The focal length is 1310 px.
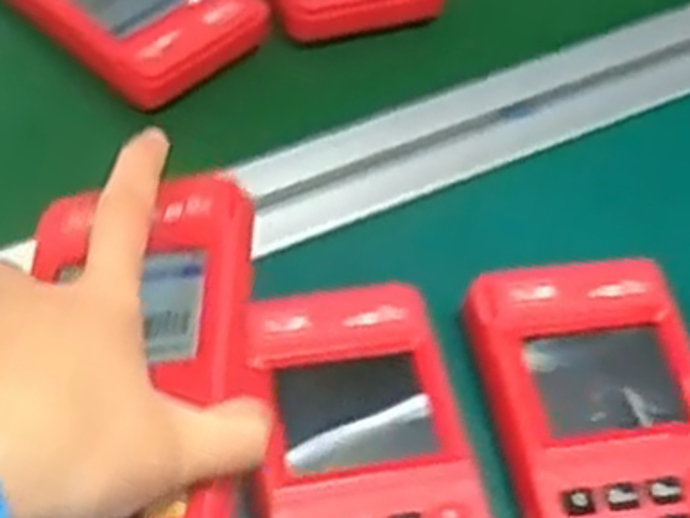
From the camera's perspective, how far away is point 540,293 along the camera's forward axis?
0.47 metres

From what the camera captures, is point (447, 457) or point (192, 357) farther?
point (447, 457)

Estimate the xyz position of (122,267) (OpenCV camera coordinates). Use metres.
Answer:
(-0.061, 0.002, 0.357)

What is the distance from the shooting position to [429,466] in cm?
42.1

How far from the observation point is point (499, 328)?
1.489 feet

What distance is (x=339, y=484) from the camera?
16.31 inches

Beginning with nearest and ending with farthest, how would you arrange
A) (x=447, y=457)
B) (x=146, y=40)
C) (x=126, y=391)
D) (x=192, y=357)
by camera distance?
1. (x=126, y=391)
2. (x=192, y=357)
3. (x=447, y=457)
4. (x=146, y=40)

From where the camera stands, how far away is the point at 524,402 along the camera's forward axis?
0.44 m

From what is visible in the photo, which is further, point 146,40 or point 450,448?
point 146,40

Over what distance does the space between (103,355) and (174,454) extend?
0.03 meters

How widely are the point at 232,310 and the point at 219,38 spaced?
0.18 meters

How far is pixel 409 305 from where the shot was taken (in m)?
0.45

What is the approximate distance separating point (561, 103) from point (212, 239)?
216mm

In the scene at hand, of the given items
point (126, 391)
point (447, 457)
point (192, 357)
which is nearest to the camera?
point (126, 391)

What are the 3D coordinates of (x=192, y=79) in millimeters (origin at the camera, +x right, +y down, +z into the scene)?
(-61, -72, 520)

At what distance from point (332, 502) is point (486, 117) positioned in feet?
0.65

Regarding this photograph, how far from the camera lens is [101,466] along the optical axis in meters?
0.30

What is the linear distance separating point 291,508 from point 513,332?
10.2 centimetres

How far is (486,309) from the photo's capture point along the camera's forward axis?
1.501 feet

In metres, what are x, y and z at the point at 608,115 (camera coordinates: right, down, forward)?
(0.108, -0.060, 0.553)

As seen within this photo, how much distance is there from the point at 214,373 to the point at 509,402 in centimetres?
12.1

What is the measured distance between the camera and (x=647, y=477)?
432mm
